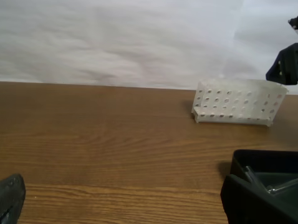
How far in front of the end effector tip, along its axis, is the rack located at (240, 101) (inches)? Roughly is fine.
The forward offset of the rack located at (240, 101) from the gripper's fingertips along the gripper's pointing direction is 14 in.
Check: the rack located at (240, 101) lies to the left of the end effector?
No.
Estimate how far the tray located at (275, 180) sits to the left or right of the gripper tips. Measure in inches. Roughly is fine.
The left-right offset of the tray located at (275, 180) with respect to the end effector is 10 in to the right.
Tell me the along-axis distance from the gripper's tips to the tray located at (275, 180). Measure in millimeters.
Looking down the gripper's axis, the fingertips are behind the tray located at (275, 180) by 177 mm.
